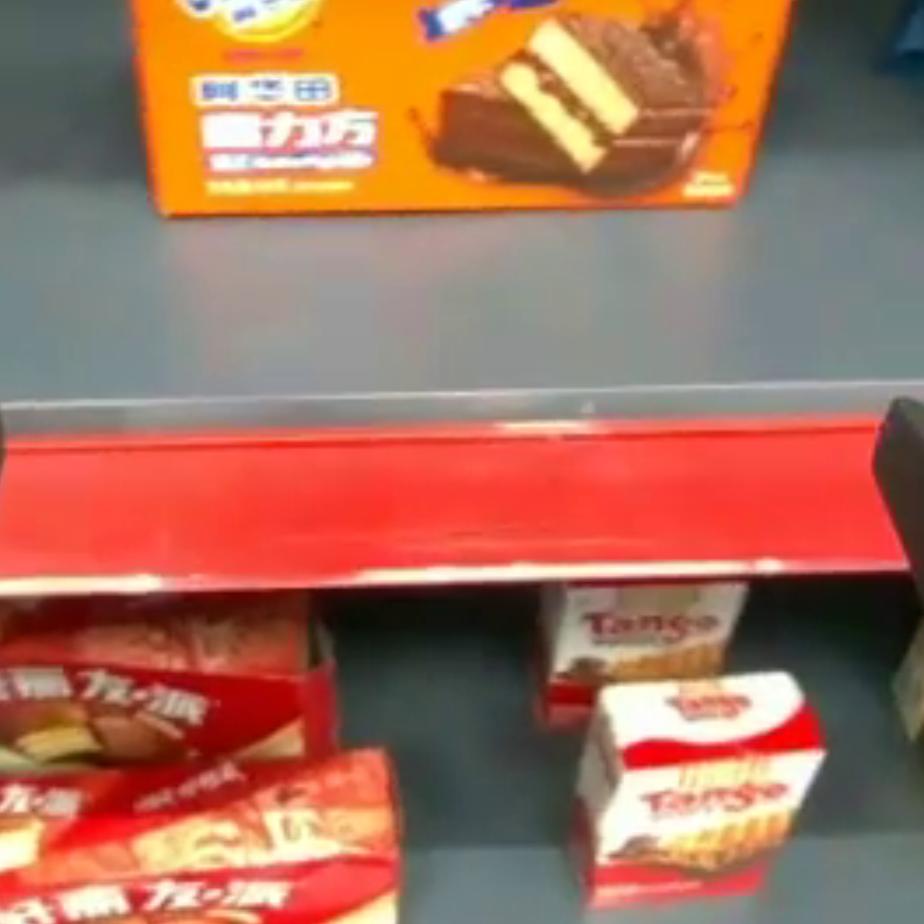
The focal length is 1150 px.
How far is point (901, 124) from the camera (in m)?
0.386
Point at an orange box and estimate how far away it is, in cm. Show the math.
Pixel: (467, 12)
Edges: (138, 22), (785, 22)
Size in the image = 785 − 138 = 647 px
Physical size ≈ 17.5 cm
Distance = focal length × physical size ÷ size in the image = 1150 × 17.5 ÷ 647 = 31.1 cm
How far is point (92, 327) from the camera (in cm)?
31.2
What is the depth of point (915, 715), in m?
0.683
